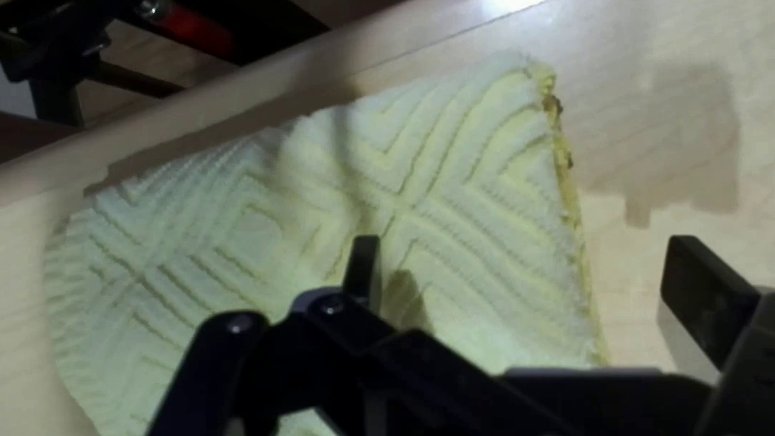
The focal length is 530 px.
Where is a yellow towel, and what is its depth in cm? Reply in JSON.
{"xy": [281, 227], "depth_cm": 19.0}
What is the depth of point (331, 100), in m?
0.22
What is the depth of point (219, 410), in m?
0.08
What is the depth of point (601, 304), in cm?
19.6
